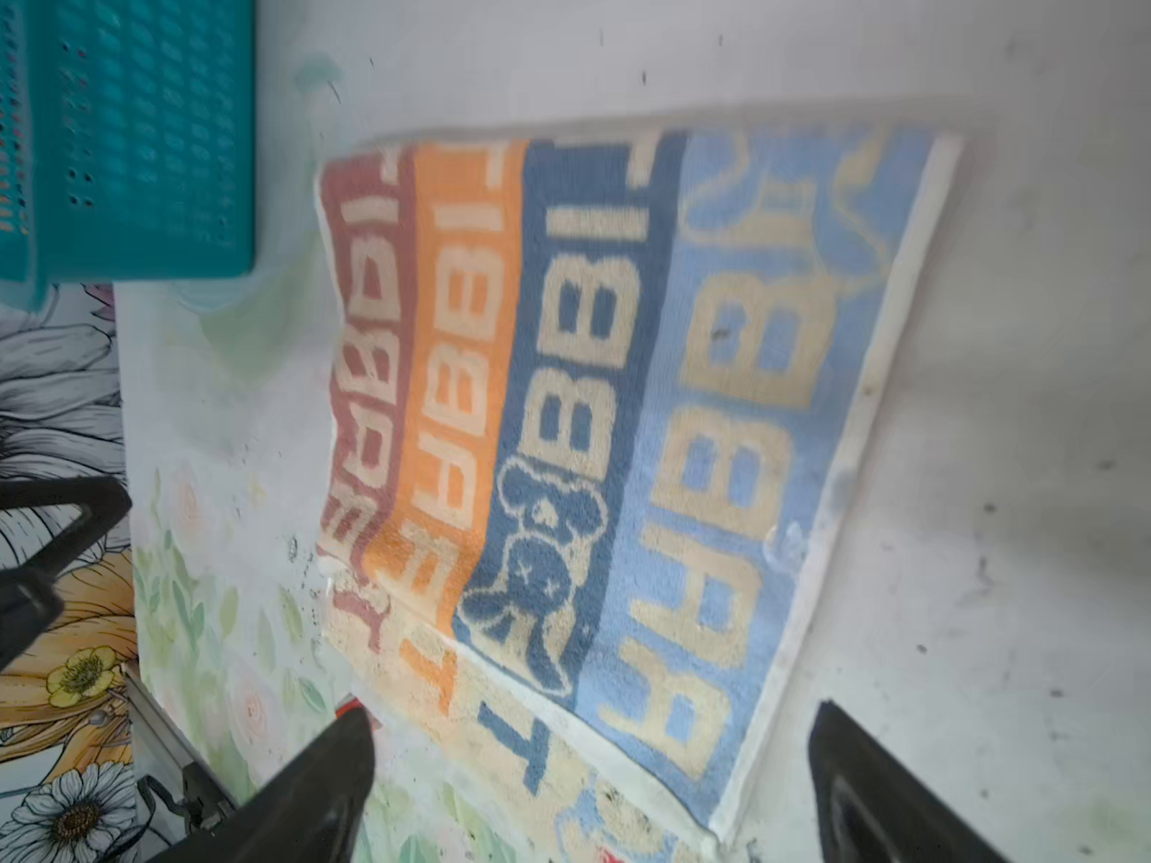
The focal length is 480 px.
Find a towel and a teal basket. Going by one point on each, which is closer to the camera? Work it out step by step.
Towel: pixel (625, 310), depth ≈ 16.9 cm
Teal basket: pixel (88, 100), depth ≈ 23.3 cm
Depths: 16.9 < 23.3
Answer: towel
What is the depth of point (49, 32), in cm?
21.5
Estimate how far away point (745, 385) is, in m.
0.150
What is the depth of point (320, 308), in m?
0.284
